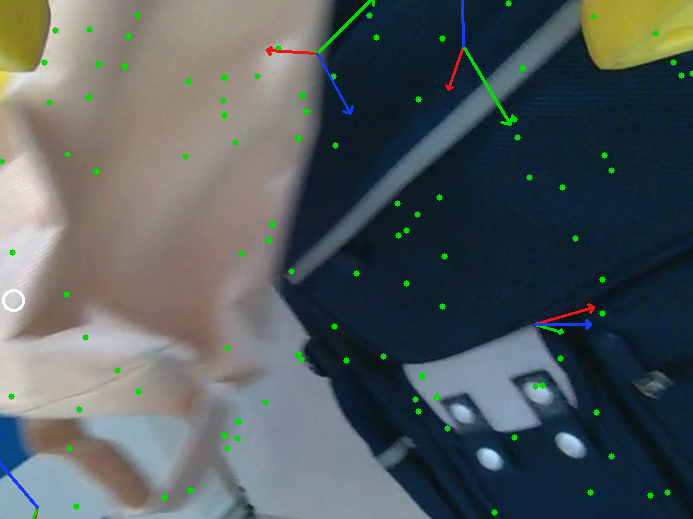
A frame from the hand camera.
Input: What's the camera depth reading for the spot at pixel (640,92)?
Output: The spot at pixel (640,92) sits 20 cm from the camera.
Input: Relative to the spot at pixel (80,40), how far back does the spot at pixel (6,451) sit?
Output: Depth-wise, the spot at pixel (6,451) exceeds the spot at pixel (80,40) by 49 cm.
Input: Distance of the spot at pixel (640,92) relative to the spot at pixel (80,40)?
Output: A straight line from the spot at pixel (80,40) to the spot at pixel (640,92) would be 18 cm long.
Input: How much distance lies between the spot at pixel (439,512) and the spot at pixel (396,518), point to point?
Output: The spot at pixel (396,518) lies at a distance from the spot at pixel (439,512) of about 18 cm.
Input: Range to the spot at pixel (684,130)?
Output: By my estimate, the spot at pixel (684,130) is 20 cm from the camera.
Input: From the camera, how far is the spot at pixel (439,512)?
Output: The spot at pixel (439,512) is at a depth of 41 cm.
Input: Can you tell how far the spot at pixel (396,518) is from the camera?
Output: The spot at pixel (396,518) is at a depth of 57 cm.
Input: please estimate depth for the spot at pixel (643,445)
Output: Seen from the camera, the spot at pixel (643,445) lies at a depth of 29 cm.
